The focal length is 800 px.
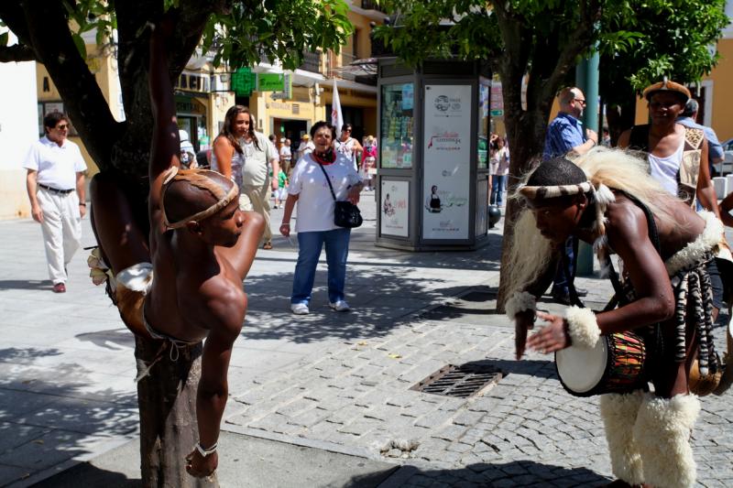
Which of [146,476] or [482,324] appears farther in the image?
[482,324]

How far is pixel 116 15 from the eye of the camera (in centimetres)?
311

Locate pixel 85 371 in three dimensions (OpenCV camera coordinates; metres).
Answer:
(-1.92, 0.87, 5.43)

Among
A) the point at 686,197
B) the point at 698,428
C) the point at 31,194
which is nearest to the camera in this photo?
the point at 698,428

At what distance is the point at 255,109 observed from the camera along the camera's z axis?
32.0 meters

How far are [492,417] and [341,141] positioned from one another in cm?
1540

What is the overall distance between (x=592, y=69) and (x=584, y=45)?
87.1 inches

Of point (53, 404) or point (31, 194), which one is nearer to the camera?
point (53, 404)

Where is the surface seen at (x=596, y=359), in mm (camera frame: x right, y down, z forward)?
(870, 438, 3018)

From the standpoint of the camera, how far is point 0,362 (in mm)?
5625

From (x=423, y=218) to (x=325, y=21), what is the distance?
6.87m

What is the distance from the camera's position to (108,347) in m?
6.03

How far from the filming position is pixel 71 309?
7359 mm

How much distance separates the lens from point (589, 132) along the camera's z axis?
809 centimetres

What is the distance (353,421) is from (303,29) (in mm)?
2232

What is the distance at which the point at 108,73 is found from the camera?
76.4 feet

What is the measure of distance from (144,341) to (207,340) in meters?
0.75

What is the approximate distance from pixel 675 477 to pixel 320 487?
1.55 metres

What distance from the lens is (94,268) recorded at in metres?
3.14

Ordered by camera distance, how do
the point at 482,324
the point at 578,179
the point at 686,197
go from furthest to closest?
the point at 482,324 > the point at 686,197 > the point at 578,179

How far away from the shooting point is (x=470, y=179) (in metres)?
11.2

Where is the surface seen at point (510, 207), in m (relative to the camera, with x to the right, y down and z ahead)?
(1.25, -0.32, 6.92)

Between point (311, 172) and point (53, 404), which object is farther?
point (311, 172)
